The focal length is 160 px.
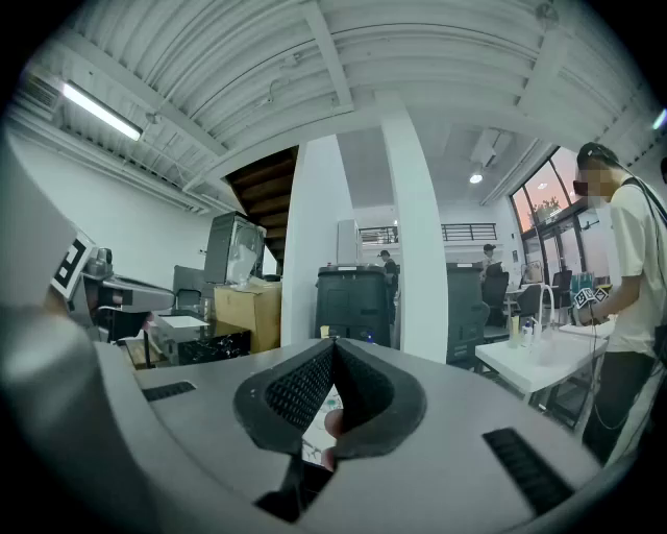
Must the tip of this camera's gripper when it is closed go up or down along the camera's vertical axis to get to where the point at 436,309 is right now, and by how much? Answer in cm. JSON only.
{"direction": "down", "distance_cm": 17.4}

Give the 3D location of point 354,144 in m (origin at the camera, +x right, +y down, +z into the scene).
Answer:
(0.545, -3.251, 3.814)

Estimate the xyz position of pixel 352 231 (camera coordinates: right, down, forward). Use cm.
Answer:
(25.8, -44.2, 230.5)

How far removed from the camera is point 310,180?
147.6 cm

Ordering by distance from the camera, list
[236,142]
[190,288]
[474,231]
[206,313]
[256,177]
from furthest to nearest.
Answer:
[474,231] → [190,288] → [256,177] → [236,142] → [206,313]

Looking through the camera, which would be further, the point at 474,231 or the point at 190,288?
the point at 474,231

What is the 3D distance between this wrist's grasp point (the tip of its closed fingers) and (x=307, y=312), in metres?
1.34

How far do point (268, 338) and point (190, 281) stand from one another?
2534mm

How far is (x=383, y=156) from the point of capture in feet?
13.70

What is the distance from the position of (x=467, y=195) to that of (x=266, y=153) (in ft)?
23.23

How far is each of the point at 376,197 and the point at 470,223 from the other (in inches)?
152.90

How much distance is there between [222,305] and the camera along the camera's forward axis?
1071 mm

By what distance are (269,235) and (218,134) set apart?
175.7 cm

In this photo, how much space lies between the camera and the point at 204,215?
109.15 inches

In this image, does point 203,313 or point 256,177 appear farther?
point 256,177

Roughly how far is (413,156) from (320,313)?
1.23 m

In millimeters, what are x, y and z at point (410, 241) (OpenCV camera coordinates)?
(372, -96, 740)

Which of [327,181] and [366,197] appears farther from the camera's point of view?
[366,197]

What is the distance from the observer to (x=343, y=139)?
3662 mm

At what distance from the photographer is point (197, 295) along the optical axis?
237.9 cm

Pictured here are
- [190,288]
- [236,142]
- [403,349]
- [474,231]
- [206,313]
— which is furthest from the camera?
[474,231]

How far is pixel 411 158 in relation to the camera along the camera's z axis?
2.650ft

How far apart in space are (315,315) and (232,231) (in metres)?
1.29

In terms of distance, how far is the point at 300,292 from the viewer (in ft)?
4.14

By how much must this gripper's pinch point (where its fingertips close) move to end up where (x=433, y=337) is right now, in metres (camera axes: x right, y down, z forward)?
(0.465, 0.307, 0.523)

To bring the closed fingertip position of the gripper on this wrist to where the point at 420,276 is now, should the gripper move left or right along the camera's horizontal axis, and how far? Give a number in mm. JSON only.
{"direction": "right", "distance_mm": 413}

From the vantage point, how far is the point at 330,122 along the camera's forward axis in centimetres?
119.6
